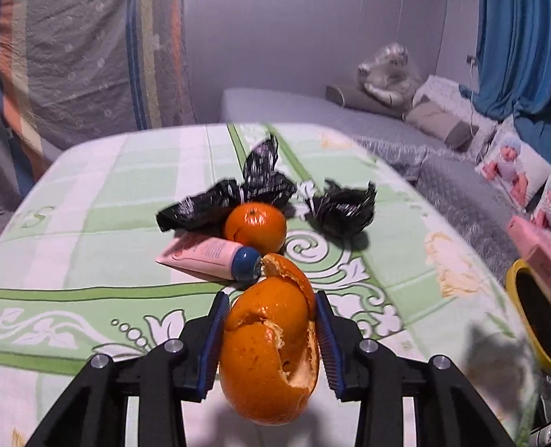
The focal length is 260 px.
How far does the spot at pixel (425, 272) lie from the point of view of this shot?
25 centimetres
between the grey bed at (354, 113) and the green tablecloth at (65, 262) which is further from camera
The grey bed
What's the depth of the orange peel at (272, 353) in this frame?
8 centimetres
For the log: distance between the grey bed at (354, 113) and the spot at pixel (425, 272)?
150 centimetres
How far back from the lens is the blue cap at (245, 264)?
22 centimetres
Say which is more distant from the camera: the spot at pixel (458, 179) or the spot at pixel (210, 125).
The spot at pixel (458, 179)
Tell me the distance from the camera to the spot at pixel (85, 322).
16 centimetres
